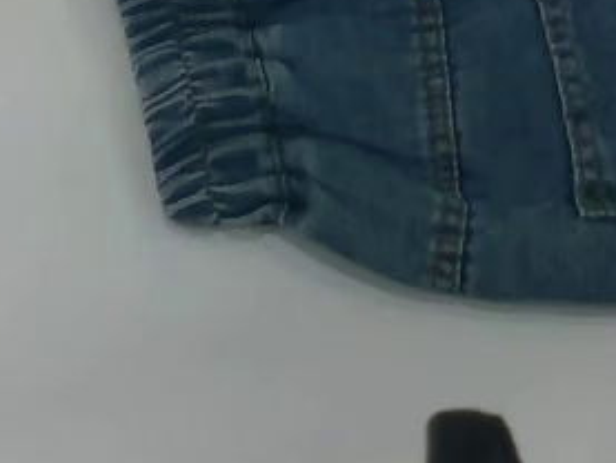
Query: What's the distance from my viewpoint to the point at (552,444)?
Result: 14.4 inches.
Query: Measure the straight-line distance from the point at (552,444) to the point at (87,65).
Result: 7.2 inches.
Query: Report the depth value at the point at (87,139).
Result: 16.4 inches.
